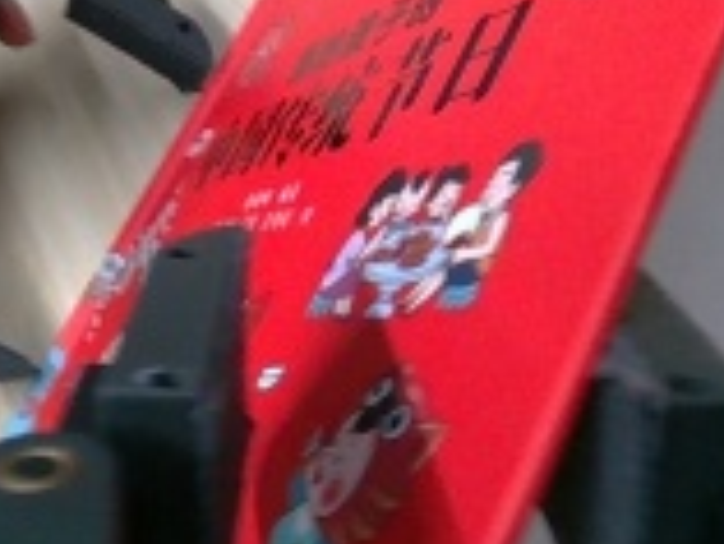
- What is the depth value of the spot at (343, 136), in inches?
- 6.0 in
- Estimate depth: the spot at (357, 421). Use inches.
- 3.5 in
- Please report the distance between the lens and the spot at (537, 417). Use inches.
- 2.7 in
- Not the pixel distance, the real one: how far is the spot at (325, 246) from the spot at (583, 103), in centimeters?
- 4.7 cm
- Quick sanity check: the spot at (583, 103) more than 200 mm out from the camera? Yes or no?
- no
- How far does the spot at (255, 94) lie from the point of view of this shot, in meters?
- 0.212 m
